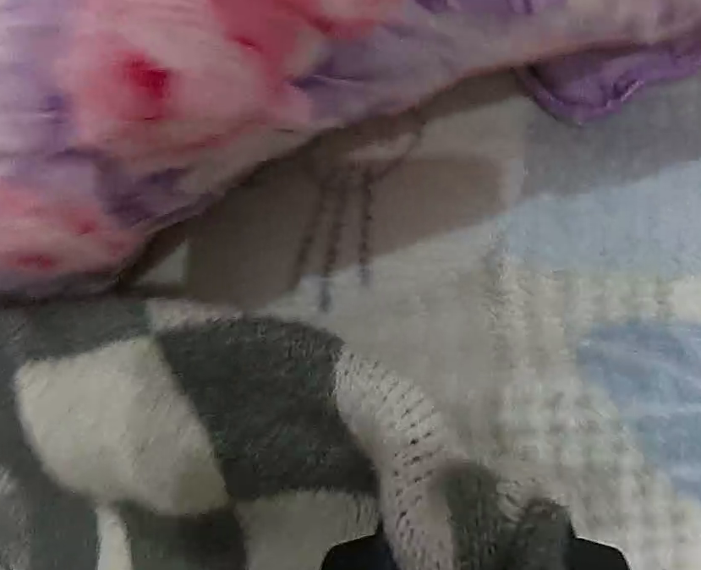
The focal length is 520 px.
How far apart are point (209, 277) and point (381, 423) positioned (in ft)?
0.273

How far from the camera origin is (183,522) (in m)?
0.132

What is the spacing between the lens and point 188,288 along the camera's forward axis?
6.52 inches

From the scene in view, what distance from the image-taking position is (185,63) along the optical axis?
0.080 meters

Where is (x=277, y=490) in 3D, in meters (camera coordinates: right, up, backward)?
(-0.021, -0.053, -0.130)

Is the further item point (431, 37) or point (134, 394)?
point (134, 394)

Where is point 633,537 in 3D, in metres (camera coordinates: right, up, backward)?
(0.070, -0.063, -0.106)

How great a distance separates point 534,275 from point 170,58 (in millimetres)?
103

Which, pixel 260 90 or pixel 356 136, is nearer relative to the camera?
pixel 260 90

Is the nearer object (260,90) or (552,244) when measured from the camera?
(260,90)

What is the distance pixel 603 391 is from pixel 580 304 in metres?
0.024

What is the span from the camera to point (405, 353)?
137 millimetres

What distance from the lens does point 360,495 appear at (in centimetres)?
12.6

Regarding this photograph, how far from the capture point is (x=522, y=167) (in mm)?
143

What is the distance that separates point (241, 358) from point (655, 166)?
127 millimetres

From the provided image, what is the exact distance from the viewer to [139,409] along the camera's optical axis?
0.121 metres

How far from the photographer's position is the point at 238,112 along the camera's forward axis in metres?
0.090

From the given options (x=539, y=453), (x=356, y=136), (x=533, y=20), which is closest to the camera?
(x=533, y=20)

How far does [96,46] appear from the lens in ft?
0.253

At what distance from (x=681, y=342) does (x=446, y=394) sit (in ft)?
0.214

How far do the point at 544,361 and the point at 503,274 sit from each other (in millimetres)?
26

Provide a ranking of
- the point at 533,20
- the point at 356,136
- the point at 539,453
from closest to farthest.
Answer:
the point at 533,20 → the point at 539,453 → the point at 356,136

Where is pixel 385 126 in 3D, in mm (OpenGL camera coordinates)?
(9, 50, -158)
